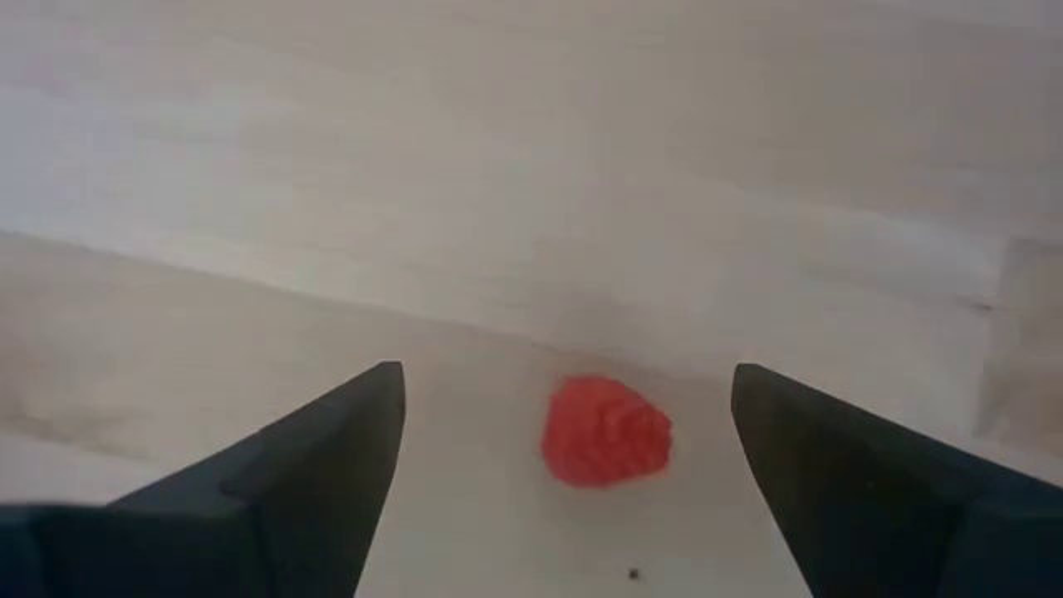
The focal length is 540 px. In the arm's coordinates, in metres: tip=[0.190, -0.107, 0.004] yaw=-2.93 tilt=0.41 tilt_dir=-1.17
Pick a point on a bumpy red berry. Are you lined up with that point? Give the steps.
Bumpy red berry: pixel (607, 431)
Where the gripper would land: (580, 378)
Offset right in the picture ≈ 0.006 m
Offset up in the picture ≈ -0.011 m
Picture right, in the arm's axes = (cos(yaw), sin(yaw)) = (cos(-2.93), sin(-2.93)) = (-0.978, -0.210)
Picture up, in the arm's axes = (-sin(yaw), cos(yaw)) = (0.210, -0.978)
Move = offset right · picture right + offset up · picture up = 0.006 · (-0.978, -0.210) + (-0.011) · (0.210, -0.978) = (-0.008, 0.009) m
New position = tip + move = (0.190, -0.107) + (-0.008, 0.009) = (0.182, -0.098) m
Distance to move = √((-0.008)² + 0.009²) = 0.012 m
Lined up (within 0.02 m)? 0.012 < 0.02, so yes
